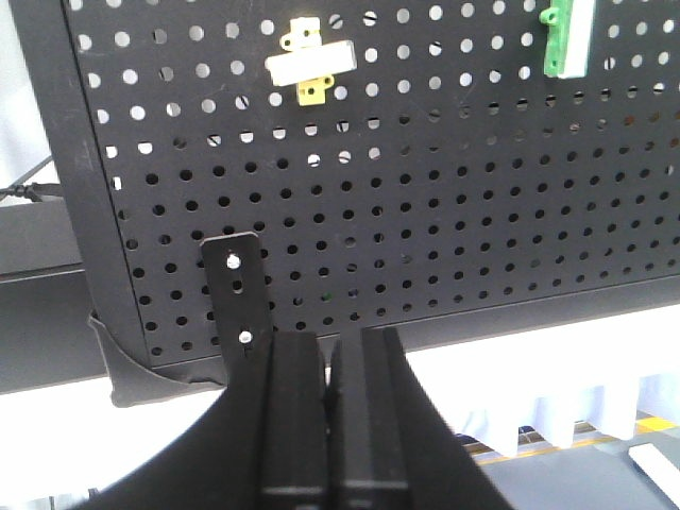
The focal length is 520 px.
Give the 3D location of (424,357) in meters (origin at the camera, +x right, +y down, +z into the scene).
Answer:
(0.058, 0.076, 0.318)

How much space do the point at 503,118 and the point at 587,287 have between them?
127mm

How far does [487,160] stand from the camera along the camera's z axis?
280mm

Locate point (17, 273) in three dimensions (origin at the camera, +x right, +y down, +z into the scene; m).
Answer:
(-0.173, 0.023, 0.295)

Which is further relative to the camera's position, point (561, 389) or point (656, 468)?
point (656, 468)

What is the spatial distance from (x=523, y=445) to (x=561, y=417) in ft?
0.418

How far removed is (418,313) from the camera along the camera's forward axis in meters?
0.309

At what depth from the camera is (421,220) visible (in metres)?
0.286

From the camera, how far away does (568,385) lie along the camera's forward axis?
0.318 metres

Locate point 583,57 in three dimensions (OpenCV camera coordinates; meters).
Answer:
(0.121, -0.083, 0.250)

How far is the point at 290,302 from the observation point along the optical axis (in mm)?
290

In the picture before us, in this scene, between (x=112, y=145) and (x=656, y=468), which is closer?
(x=112, y=145)

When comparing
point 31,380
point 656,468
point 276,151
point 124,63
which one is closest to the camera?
point 124,63

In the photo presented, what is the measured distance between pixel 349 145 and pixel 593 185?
14.5cm

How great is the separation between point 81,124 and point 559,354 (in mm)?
295

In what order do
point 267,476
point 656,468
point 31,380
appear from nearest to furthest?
1. point 267,476
2. point 31,380
3. point 656,468

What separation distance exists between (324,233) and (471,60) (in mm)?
113

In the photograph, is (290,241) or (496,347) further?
(496,347)

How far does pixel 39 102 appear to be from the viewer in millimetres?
230

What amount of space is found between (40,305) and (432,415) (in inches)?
11.13

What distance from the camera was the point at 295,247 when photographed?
0.926 ft

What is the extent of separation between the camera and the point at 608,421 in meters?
1.311

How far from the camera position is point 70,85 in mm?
230
